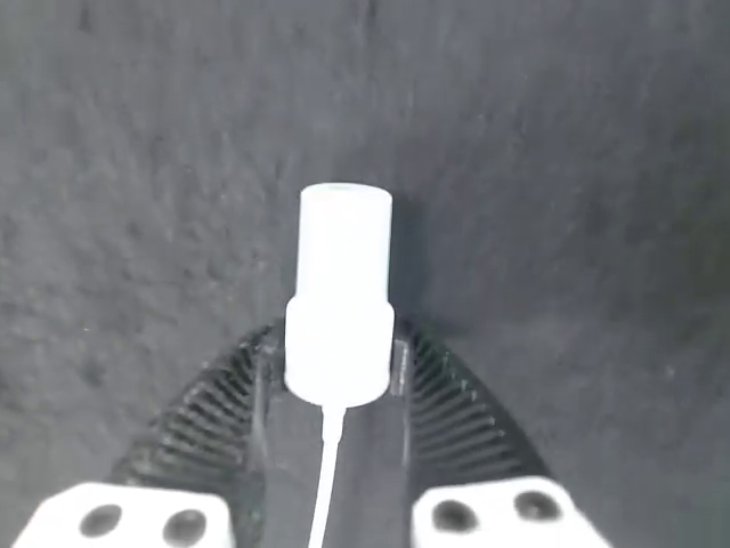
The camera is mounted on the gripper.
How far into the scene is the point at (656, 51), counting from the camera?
8.8cm.
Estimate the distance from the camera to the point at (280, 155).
10.1cm.
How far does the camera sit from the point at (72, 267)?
11.5cm.
